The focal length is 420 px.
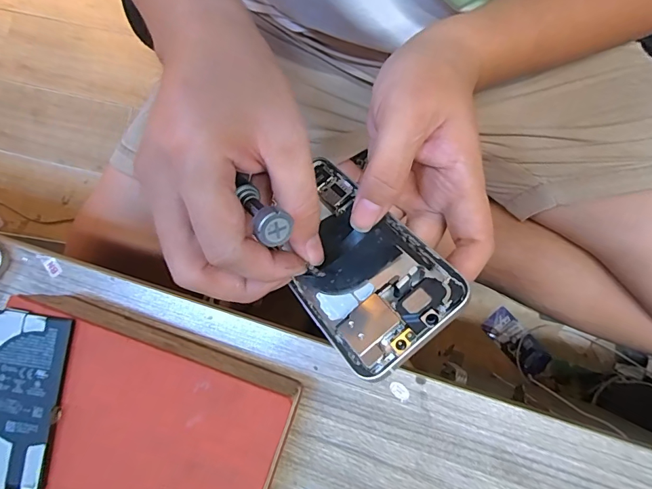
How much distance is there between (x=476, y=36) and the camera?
25.3 centimetres

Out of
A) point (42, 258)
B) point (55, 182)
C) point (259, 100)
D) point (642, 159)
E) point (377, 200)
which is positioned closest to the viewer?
point (259, 100)

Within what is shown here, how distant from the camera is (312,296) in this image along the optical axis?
238mm

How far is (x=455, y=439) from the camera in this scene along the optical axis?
0.765 feet

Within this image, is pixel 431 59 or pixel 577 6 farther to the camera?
pixel 577 6

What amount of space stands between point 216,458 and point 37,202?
1.140m

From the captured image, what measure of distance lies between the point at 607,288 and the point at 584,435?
193mm

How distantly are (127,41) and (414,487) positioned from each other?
1.250m

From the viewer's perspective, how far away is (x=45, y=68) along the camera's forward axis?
43.00 inches

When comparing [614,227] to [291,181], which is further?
[614,227]

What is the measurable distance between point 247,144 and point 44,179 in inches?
44.72

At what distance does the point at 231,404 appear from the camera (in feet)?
0.671

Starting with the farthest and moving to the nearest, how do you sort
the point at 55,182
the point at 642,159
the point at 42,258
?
the point at 55,182 > the point at 642,159 > the point at 42,258

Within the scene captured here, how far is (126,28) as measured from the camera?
1117mm

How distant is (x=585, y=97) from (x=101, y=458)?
44.6 centimetres

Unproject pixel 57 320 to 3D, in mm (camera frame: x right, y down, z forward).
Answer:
(-137, 39, 216)

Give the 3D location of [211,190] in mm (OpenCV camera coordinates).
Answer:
(-51, -24, 186)

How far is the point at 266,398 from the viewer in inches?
8.09

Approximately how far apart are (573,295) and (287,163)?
0.322 metres

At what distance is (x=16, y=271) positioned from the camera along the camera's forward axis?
0.867ft

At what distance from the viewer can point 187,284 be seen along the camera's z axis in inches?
8.26

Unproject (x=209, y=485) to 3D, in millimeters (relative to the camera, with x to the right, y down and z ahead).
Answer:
(-56, 116, 201)

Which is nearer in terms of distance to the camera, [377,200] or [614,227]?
[377,200]
